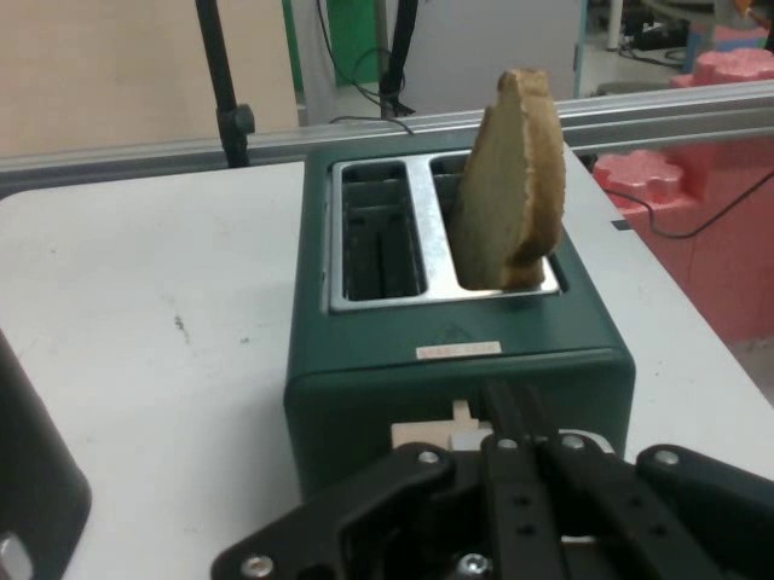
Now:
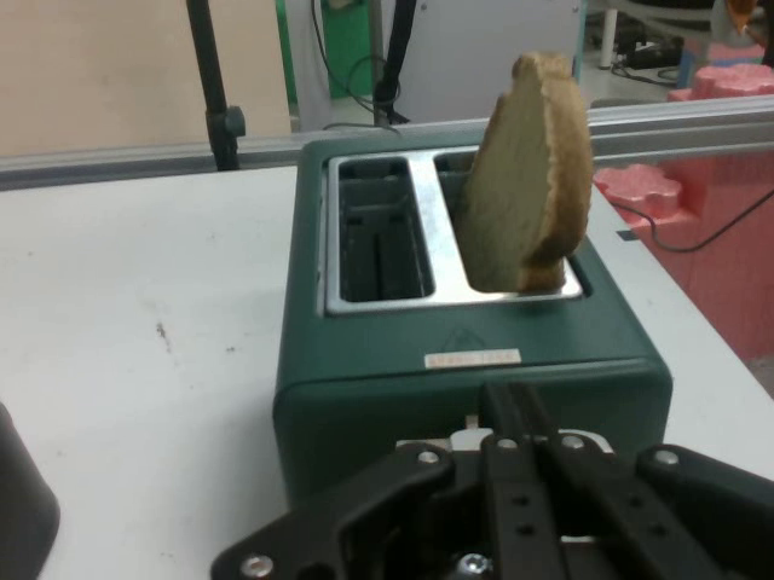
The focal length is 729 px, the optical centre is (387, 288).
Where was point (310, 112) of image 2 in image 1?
[317, 105]
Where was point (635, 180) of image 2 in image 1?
[637, 166]
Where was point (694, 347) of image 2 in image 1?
[682, 332]
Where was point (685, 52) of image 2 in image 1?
[691, 32]
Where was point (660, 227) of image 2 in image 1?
[660, 213]
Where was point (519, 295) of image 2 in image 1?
[502, 292]
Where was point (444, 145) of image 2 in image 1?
[440, 149]
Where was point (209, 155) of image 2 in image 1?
[220, 151]
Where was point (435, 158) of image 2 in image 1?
[431, 162]
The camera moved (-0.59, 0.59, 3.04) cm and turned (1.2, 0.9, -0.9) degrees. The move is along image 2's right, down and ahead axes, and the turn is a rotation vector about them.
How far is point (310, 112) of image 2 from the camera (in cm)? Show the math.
Match in image 1: (317, 105)
Lens distortion: small
Corrected for the turn = (317, 105) rotated by (-1.2, -0.9, 0.9) degrees = (309, 120)
Shift in y = 120 - 112 = 8 px, too small to triangulate
Estimated depth ≈ 112.7 cm
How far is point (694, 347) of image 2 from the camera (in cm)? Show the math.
Match in image 1: (682, 332)
Lens distortion: small
Corrected for the turn = (682, 332) rotated by (-1.2, -0.9, 0.9) degrees = (668, 352)
Shift in x = 668 - 694 = -26 px
Pixels from centre = 668 - 387 = 281 px
Depth = (focal length * move right - pixels from centre * move ahead) / shift = (729 * (-0.59) - 281 * 3.04) / (-26) = (-430.11 - 854.24) / (-26) = -1284.35 / (-26) = 49.4 cm
